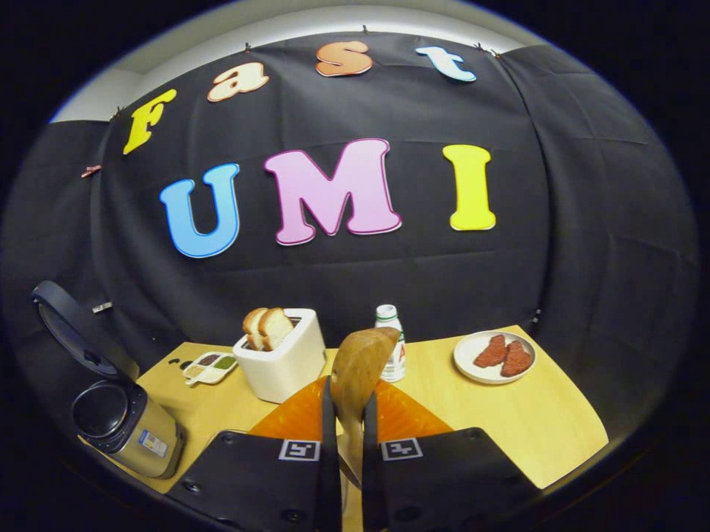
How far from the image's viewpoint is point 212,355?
577mm

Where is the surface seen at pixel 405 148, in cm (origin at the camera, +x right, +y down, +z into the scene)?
(15.3, -40.0, 61.9)

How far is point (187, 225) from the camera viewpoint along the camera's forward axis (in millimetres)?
640

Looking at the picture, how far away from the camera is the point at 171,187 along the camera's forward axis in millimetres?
602

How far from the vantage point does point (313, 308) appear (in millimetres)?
723

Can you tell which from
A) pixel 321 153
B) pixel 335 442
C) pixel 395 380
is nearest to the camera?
pixel 335 442

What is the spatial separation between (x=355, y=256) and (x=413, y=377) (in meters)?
0.406

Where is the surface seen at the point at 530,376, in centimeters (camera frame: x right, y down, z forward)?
(38.3, 26.7, 35.4)

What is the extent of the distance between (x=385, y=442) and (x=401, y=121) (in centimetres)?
80.4

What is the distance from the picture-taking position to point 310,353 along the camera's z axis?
0.493 meters

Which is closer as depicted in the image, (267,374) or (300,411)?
(300,411)

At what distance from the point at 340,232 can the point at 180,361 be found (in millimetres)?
708

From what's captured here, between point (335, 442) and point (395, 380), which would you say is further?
point (395, 380)

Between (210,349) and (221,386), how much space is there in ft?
0.788

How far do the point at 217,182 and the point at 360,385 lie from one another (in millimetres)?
776

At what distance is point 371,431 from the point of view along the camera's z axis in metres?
0.073

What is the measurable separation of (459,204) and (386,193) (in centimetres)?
22.7

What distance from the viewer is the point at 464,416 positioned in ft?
1.041

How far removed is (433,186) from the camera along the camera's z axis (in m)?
0.641

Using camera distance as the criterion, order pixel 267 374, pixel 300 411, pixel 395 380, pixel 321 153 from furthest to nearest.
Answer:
pixel 321 153 → pixel 395 380 → pixel 267 374 → pixel 300 411

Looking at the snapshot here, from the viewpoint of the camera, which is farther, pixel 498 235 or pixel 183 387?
pixel 498 235

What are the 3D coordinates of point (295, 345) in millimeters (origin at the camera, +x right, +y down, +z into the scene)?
(-116, 176, 430)

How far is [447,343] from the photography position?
1.914 feet
